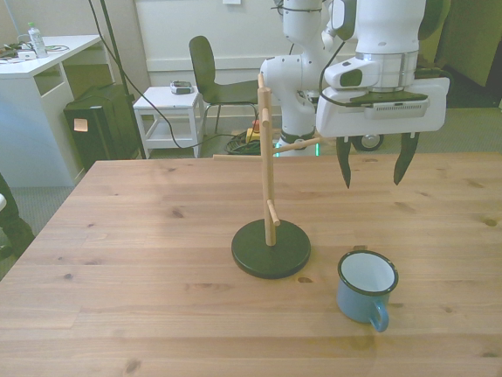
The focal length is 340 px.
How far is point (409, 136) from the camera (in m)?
0.548
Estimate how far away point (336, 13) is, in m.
0.541
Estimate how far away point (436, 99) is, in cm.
51.4
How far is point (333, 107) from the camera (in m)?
0.518
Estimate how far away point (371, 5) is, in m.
0.452
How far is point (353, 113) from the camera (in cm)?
52.5
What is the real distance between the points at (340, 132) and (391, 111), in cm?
8.1
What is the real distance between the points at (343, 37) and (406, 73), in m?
0.129
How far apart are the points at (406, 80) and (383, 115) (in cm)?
6.3
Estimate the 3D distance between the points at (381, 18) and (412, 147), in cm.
21.4
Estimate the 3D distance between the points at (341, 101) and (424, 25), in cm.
18.0
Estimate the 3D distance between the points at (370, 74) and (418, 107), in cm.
10.4
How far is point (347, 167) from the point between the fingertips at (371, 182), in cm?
6.1
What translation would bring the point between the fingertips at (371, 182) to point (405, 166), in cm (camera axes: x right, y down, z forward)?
4.8, -2.7, -2.6
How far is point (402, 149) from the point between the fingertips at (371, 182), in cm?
7.7
